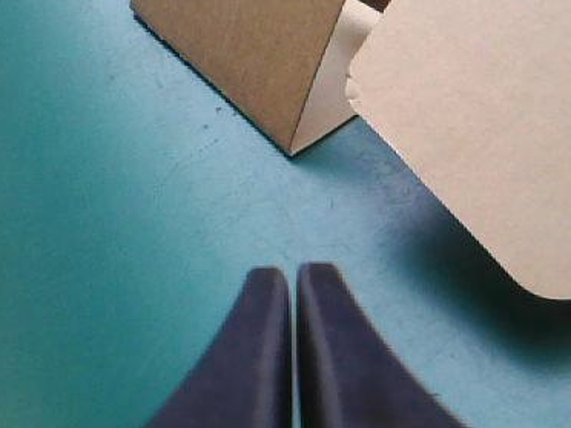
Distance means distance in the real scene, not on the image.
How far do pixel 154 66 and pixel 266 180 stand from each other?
121 mm

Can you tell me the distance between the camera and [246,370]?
88 millimetres

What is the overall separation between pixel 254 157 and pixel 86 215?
8.8cm

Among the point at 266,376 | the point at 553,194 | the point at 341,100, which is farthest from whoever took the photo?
the point at 341,100

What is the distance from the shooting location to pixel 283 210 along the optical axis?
1.177ft

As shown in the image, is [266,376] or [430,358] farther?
[430,358]

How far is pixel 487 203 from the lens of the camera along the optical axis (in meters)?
0.278

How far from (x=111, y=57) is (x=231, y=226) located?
0.529ft

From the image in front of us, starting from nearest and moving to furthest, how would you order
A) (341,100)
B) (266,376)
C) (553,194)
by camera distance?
(266,376), (553,194), (341,100)

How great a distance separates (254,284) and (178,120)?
314 millimetres

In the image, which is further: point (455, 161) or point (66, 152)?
point (66, 152)

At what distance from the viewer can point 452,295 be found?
0.316 metres

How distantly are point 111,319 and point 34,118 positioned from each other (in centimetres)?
15.3

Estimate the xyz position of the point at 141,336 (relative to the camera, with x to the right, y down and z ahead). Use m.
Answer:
(-0.061, 0.052, 0.334)

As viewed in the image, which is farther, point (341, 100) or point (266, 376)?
point (341, 100)

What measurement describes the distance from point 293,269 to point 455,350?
77 millimetres

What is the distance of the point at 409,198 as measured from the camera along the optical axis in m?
0.348

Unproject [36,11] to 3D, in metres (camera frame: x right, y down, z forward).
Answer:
(-0.169, -0.137, 0.503)

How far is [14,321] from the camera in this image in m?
0.352

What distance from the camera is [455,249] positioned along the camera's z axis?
1.076 feet

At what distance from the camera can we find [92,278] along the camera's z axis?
14.09 inches

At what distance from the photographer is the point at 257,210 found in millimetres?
362

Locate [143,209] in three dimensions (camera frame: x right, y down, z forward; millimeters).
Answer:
(-70, -2, 377)
